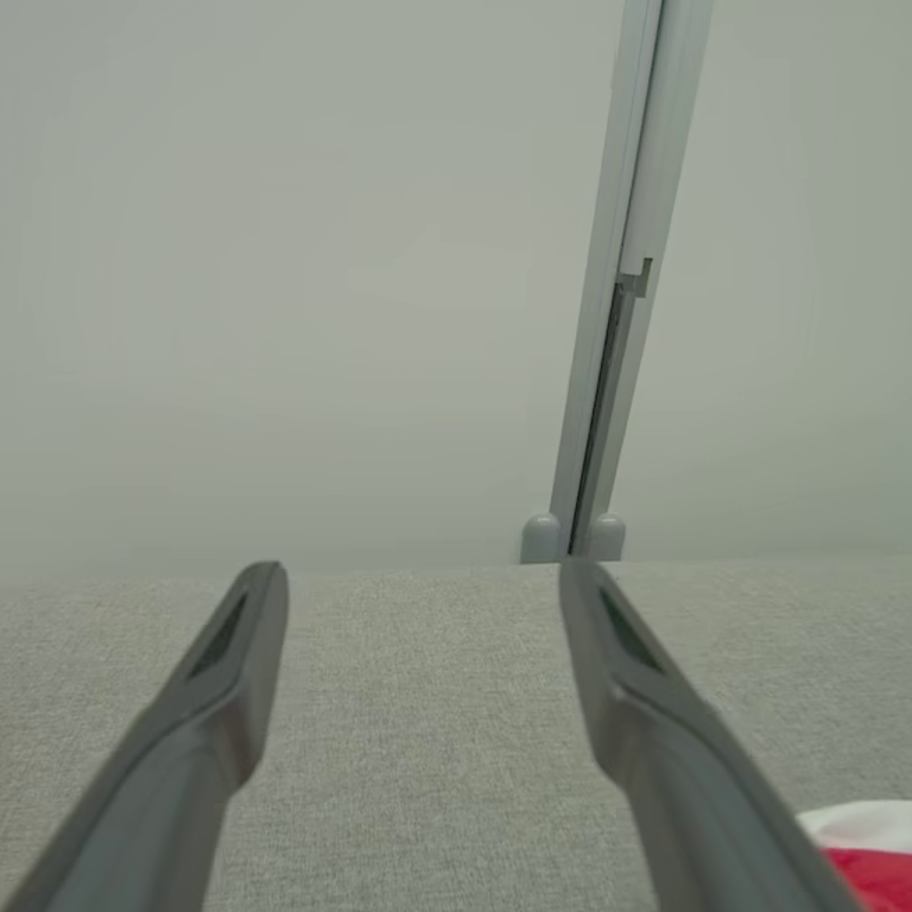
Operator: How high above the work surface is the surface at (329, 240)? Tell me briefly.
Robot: Its height is 17.1 cm.
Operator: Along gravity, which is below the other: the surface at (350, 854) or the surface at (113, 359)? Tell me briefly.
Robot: It's the surface at (350, 854).
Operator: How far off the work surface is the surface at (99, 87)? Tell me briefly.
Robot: Its height is 28.0 cm.
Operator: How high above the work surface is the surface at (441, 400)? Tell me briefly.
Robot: Its height is 2.7 cm.
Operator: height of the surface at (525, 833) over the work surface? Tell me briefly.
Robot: Its height is 0.0 cm.
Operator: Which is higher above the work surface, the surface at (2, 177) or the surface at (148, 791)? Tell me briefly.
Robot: The surface at (2, 177) is higher.
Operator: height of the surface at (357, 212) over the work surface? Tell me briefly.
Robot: Its height is 19.4 cm.
